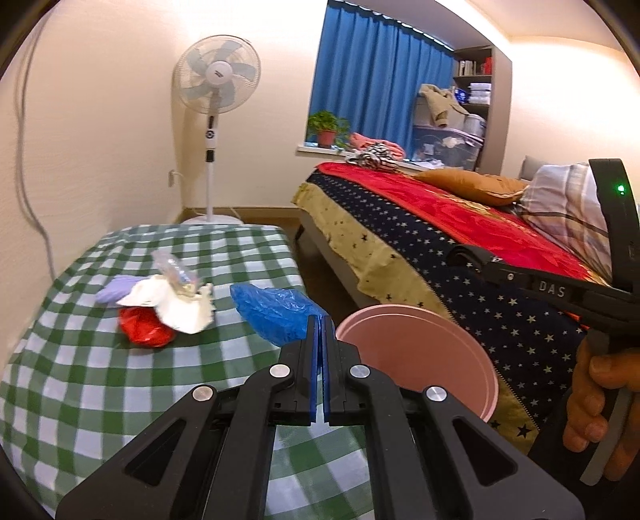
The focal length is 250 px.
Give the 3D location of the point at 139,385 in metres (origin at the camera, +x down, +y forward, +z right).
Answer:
(0.130, 0.182, -0.190)

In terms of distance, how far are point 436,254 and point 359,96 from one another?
2.174 m

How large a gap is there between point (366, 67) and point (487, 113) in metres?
1.349

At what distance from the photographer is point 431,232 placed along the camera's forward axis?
1.422ft

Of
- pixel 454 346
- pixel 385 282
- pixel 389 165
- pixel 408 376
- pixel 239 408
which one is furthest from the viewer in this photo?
pixel 389 165

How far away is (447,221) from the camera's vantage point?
427 mm

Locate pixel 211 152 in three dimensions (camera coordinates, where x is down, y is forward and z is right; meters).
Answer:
(-0.582, 1.131, -0.577)

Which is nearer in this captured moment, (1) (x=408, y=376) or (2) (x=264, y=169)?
(1) (x=408, y=376)

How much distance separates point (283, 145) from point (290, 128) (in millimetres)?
120

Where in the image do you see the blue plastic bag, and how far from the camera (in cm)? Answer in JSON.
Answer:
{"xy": [276, 310], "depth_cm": 14.6}

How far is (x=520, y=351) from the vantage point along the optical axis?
242mm

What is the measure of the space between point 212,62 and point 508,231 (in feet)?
4.276

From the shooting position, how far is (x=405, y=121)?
7.088 ft

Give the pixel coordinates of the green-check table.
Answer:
[80, 380]

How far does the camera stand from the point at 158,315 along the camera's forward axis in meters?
0.229

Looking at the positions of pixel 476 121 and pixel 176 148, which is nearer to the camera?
pixel 176 148

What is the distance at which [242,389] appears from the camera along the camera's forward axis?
6.7 cm

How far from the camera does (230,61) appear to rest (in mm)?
815

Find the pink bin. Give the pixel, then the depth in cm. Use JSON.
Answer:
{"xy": [420, 360], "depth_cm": 39.9}

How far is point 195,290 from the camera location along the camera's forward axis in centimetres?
30.0
